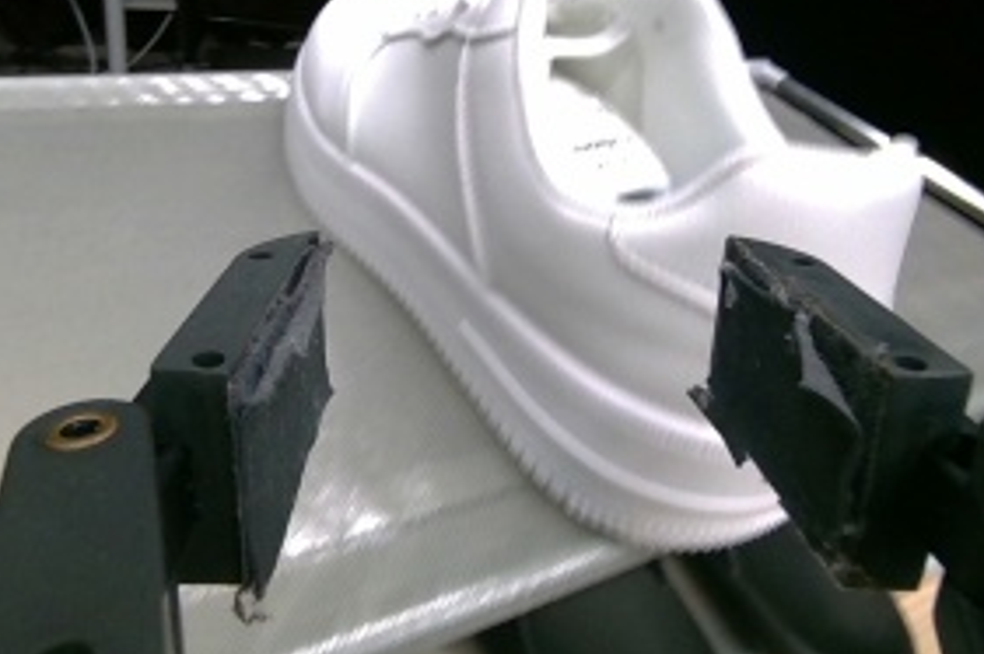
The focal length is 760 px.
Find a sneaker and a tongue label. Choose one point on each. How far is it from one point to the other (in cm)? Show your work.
Sneaker: at (537, 145), depth ~ 18.0 cm
Tongue label: at (600, 162), depth ~ 21.7 cm
Gap in the image plane ~ 2.2 cm
Depth gap = 21.7 - 18.0 = 3.7 cm
Straight-line distance = sqrt(gap in the image plane**2 + depth gap**2) = sqrt(2.2**2 + 3.7**2) = 4.3 cm
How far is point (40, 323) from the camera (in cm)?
21.0
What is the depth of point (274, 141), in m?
0.313
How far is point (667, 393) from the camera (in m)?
0.162
